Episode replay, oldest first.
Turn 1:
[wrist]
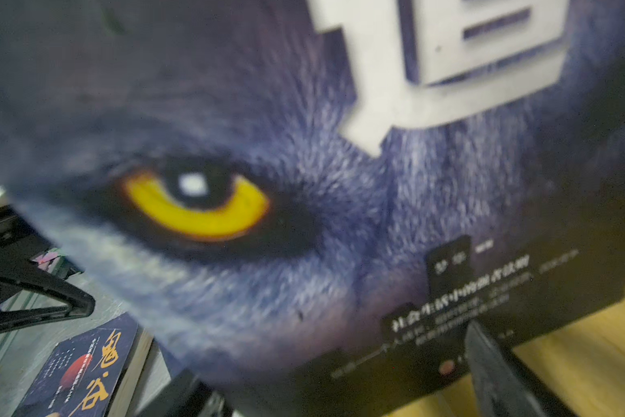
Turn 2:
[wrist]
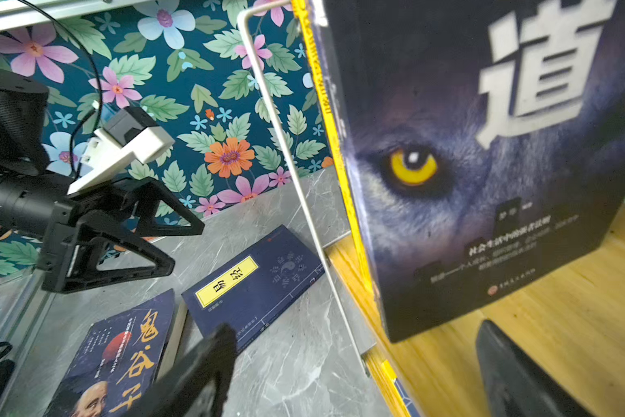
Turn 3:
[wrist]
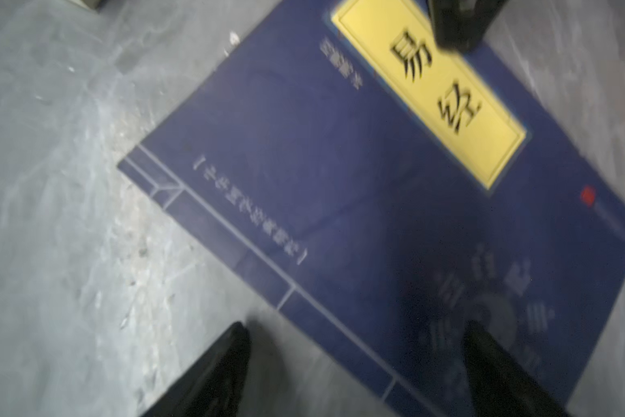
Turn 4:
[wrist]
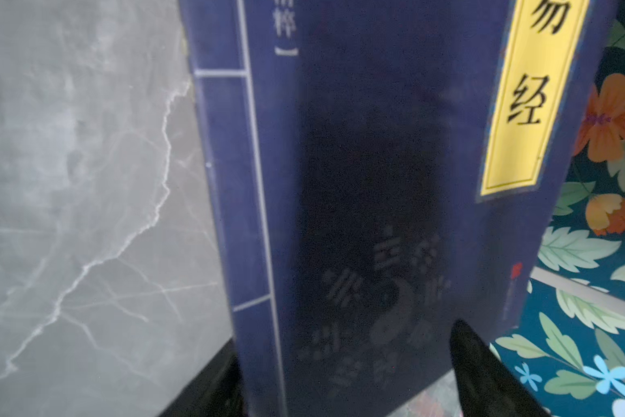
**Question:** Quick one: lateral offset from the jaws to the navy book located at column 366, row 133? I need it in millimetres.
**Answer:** right 5

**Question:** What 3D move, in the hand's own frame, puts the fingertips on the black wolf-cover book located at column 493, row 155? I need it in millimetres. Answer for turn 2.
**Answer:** right 56, then up 47, then forward 36

